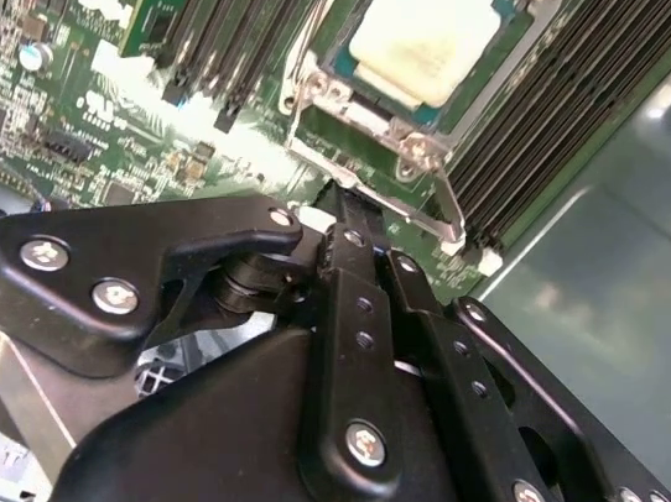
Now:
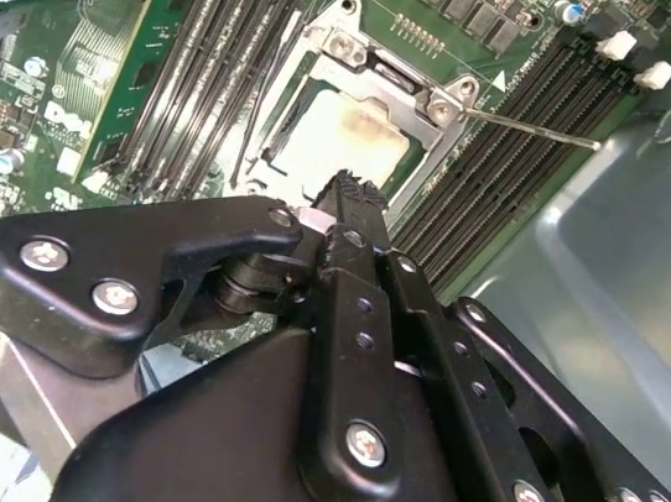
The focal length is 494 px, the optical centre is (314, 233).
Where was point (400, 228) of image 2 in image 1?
[479, 133]
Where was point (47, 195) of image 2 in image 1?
[79, 103]
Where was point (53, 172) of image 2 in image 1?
[87, 72]
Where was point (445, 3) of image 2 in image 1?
out of view
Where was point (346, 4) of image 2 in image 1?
out of view
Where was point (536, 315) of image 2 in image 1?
[655, 213]
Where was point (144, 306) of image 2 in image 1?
on the gripper
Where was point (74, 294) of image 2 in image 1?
on the gripper
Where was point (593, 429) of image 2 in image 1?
on the gripper
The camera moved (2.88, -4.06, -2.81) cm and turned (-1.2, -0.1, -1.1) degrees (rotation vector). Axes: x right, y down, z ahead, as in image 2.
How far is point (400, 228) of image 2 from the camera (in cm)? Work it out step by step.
Match in image 1: (479, 133)
Lens distortion: small
Corrected for the turn = (479, 133) rotated by (1.2, 0.1, 1.1) degrees = (483, 125)
Shift in y = 125 - 228 = -103 px
Pixels from centre = 125 - 233 = -108 px
Depth = (focal length * move down - pixels from centre * move ahead) / shift = (494 * (-4.06) - (-108) * (-2.81)) / (-103) = (-2005.64 - 303.48) / (-103) = -2309.12 / (-103) = 22.4 cm
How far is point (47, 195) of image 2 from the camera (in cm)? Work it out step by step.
Match in image 1: (79, 103)
Lens distortion: small
Corrected for the turn = (79, 103) rotated by (1.2, 0.1, 1.1) degrees = (81, 87)
Shift in y = 87 - 195 = -108 px
Pixels from centre = 87 - 233 = -146 px
Depth = (focal length * move down - pixels from centre * move ahead) / shift = (494 * (-4.06) - (-146) * (-2.81)) / (-108) = (-2005.64 - 410.26) / (-108) = -2415.9 / (-108) = 22.4 cm
